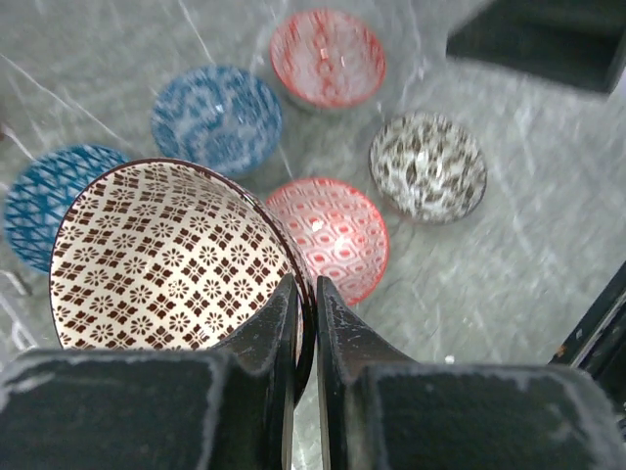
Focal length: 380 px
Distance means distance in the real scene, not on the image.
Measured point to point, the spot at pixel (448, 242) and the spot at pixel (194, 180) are thirty-two centimetres apart.
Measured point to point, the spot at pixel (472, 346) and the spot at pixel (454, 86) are thirty-one centimetres apart.
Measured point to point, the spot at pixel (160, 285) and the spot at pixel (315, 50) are thirty-five centimetres apart.
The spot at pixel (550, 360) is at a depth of thirty-eight centimetres.
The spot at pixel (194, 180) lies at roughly fifteen centimetres from the camera.
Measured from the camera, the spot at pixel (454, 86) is forty-seven centimetres away.
